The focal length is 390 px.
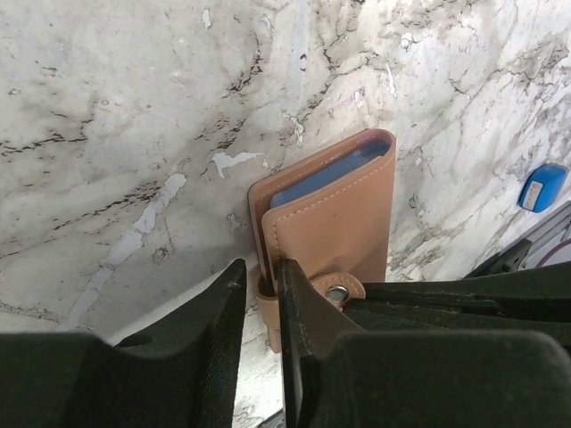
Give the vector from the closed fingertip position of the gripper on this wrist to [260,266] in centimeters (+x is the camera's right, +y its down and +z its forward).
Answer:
(-0.2, 0.2, 1.9)

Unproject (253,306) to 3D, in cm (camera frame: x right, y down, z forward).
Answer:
(-1.5, 4.3, 17.8)

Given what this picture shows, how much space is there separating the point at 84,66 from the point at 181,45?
2.6cm

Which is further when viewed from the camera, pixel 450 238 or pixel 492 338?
pixel 450 238

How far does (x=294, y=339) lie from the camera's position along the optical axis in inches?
2.96

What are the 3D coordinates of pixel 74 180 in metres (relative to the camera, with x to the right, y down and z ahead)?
(-0.056, -0.009, 0.102)

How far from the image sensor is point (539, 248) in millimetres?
562

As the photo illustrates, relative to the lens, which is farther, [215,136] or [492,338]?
[215,136]

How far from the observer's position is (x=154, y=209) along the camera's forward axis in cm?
12.2

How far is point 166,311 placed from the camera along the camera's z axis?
0.471 feet

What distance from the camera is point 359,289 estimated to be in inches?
6.59

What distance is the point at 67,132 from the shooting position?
0.096 meters

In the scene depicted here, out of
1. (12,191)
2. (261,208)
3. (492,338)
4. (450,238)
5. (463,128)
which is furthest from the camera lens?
(450,238)

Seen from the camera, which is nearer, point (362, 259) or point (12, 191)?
point (12, 191)

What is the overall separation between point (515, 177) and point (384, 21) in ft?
0.894

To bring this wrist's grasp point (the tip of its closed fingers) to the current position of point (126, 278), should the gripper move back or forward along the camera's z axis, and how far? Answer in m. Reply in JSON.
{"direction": "back", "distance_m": 0.023}

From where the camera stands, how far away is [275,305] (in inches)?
6.26

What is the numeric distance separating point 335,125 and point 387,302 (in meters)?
0.077

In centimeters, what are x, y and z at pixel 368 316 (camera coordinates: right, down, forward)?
(3.4, 4.3, 16.0)

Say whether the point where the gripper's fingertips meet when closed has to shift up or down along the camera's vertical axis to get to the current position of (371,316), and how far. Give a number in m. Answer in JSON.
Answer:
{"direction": "down", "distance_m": 0.022}

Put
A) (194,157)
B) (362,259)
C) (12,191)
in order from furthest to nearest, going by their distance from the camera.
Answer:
(362,259), (194,157), (12,191)

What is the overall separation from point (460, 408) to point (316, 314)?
60 mm

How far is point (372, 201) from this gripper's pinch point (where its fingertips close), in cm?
5.5

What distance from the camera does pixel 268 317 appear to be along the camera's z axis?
0.167 meters

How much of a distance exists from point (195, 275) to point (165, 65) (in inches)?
2.96

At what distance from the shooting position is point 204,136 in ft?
0.403

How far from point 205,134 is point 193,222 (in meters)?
0.031
